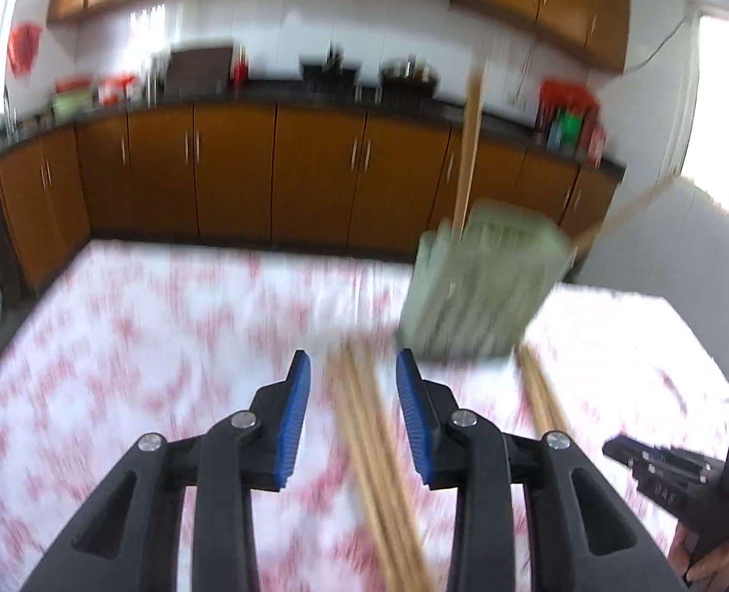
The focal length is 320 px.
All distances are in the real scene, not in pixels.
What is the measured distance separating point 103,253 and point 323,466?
0.40m

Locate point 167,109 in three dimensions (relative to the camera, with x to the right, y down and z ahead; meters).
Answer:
(-0.835, -0.786, 0.990)

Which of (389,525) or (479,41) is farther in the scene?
(479,41)

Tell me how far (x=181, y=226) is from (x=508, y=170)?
5.242ft

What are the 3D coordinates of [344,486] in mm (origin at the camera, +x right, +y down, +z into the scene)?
(-13, 131, 192)

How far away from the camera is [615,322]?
41.4 cm

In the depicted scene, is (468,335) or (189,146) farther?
(189,146)

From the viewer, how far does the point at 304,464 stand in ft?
0.66

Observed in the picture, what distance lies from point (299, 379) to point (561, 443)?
0.274ft

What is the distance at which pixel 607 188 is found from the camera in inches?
53.75

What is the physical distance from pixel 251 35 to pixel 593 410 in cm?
201.6

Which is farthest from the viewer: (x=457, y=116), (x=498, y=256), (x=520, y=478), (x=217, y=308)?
(x=457, y=116)

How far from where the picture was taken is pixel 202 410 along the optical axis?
0.700 feet

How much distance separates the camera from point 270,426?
0.258ft

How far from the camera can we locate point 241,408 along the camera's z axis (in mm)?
224

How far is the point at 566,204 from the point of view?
142.2cm

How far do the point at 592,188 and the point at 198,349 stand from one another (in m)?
1.90

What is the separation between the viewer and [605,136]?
4.057ft

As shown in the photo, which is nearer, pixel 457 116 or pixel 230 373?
pixel 230 373

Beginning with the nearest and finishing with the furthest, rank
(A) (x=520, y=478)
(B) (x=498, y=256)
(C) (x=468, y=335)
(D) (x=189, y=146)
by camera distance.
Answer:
(A) (x=520, y=478)
(B) (x=498, y=256)
(C) (x=468, y=335)
(D) (x=189, y=146)

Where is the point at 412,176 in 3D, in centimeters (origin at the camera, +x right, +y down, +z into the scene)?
(21.1, -51.8, 131.4)

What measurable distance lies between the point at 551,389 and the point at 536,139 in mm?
1697

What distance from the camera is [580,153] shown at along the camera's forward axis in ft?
4.81
